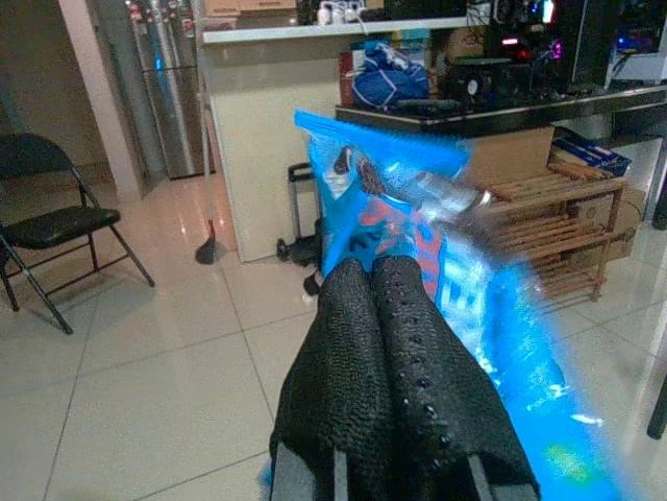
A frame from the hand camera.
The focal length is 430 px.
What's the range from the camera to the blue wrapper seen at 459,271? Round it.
0.13 m
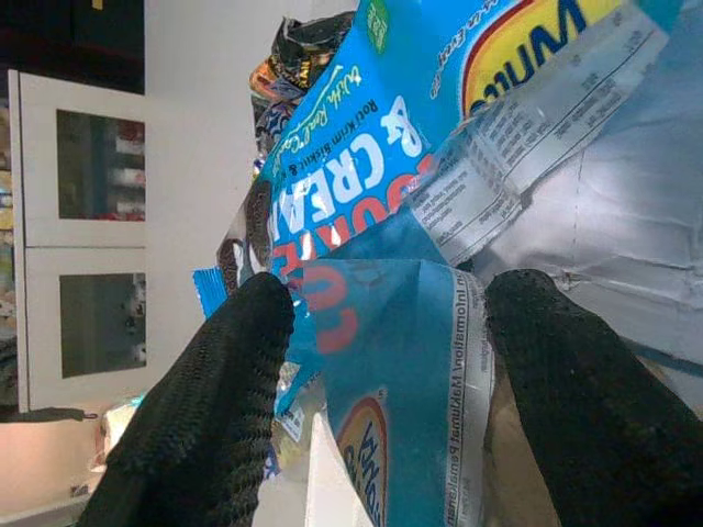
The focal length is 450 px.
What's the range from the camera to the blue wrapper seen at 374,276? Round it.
0.11 m
